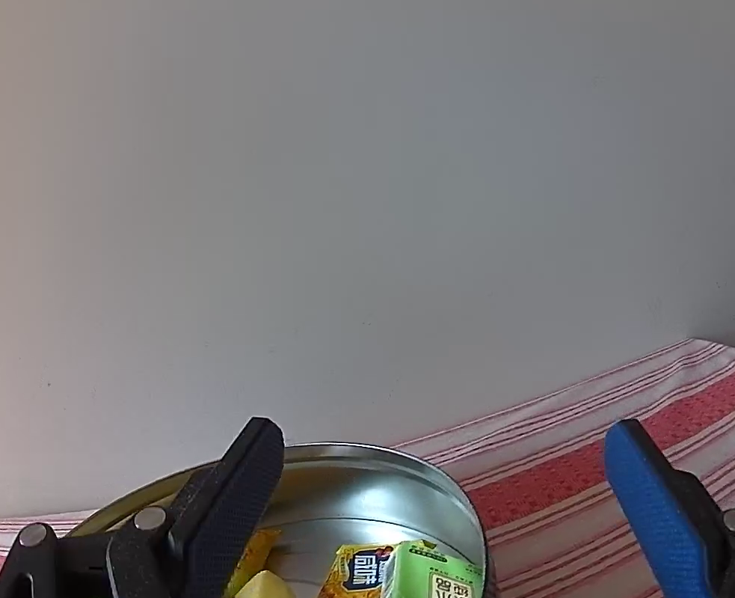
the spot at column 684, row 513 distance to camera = 6 centimeters
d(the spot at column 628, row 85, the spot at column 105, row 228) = 55 centimeters
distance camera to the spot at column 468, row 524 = 20 centimeters
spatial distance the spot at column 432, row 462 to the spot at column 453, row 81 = 34 centimeters
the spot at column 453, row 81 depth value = 38 centimeters
